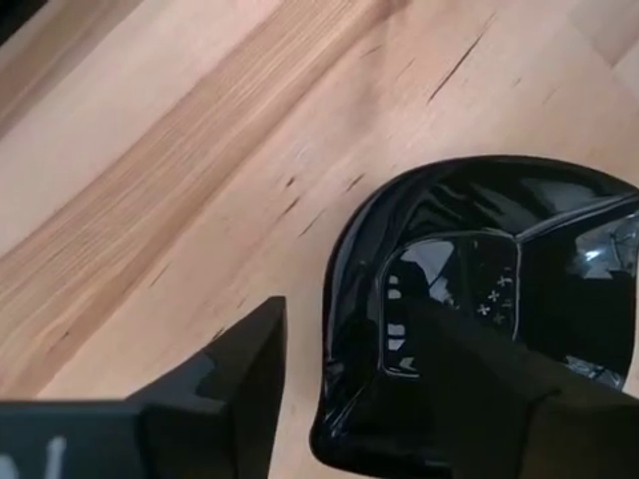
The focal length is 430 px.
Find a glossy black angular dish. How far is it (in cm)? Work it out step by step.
Location: (498, 237)
Edge pixels: (323, 304), (634, 334)
Size in pixels = √((634 - 323)² + (334 - 304)²) = 312 px
Real size ≈ 8.8 cm
Depth = focal length × real size / size in pixels = 430 × 8.8 / 312 = 12.1 cm
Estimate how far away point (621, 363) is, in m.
0.118
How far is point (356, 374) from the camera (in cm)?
10.9
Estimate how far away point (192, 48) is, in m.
0.119
